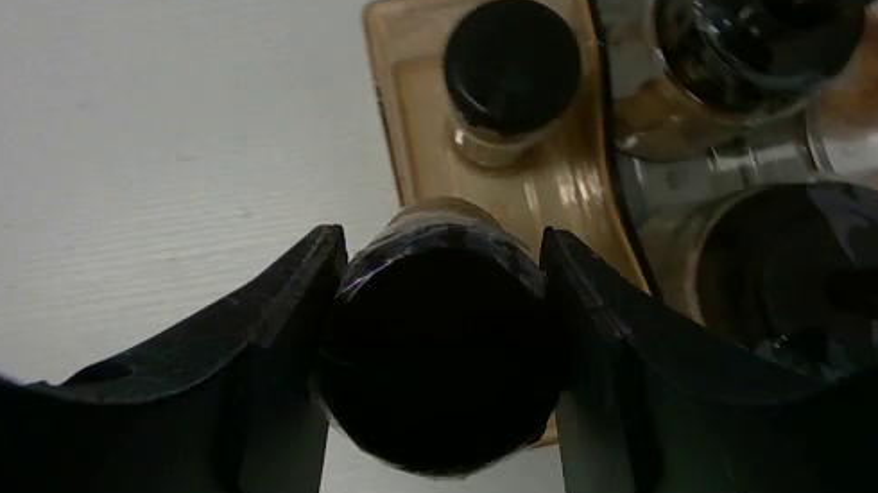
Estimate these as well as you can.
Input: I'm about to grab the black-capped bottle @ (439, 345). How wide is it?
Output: That'd be about 37 millimeters.
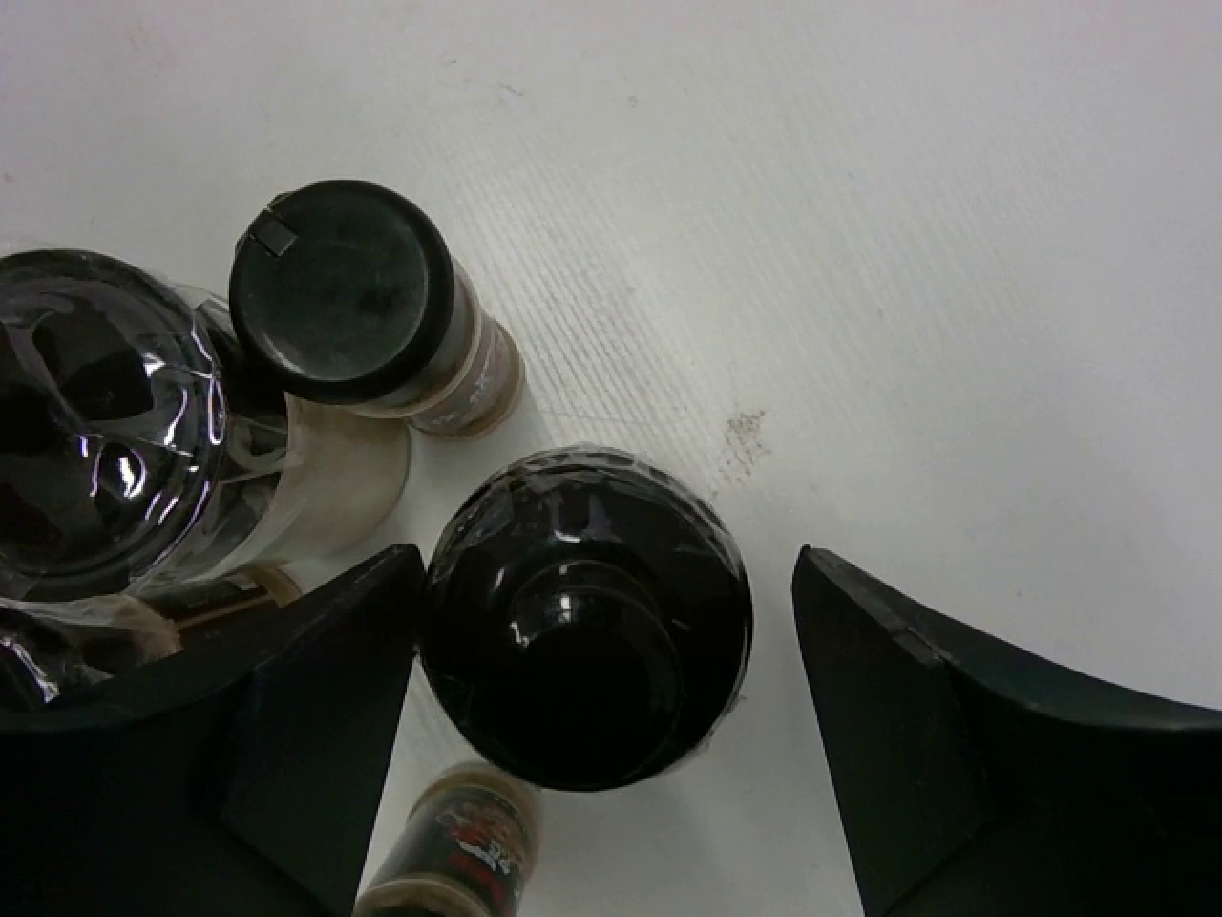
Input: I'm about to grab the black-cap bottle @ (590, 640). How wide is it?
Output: That'd be about 56 millimeters.
